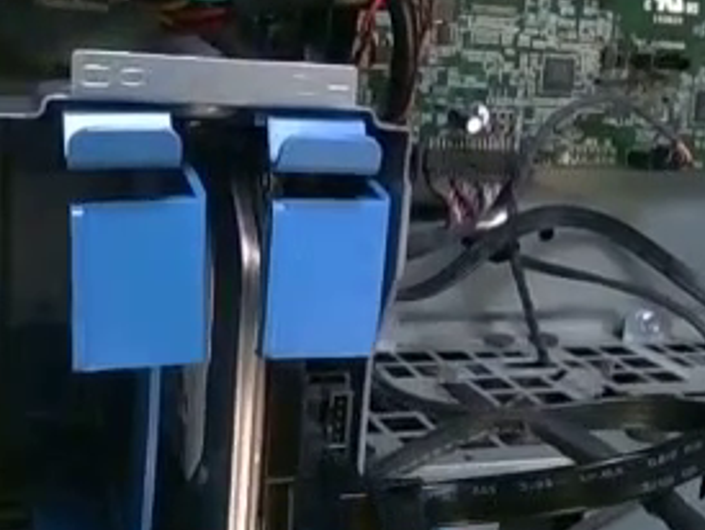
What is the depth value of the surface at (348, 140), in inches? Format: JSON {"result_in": 6.1}
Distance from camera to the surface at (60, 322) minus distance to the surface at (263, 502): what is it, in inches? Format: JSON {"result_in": 4.8}
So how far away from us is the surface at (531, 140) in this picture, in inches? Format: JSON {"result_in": 12.6}
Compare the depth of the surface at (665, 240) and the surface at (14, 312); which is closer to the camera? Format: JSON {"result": "surface at (14, 312)"}
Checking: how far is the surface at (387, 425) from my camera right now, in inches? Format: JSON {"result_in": 10.7}
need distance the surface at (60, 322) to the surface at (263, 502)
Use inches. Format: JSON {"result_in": 5.6}
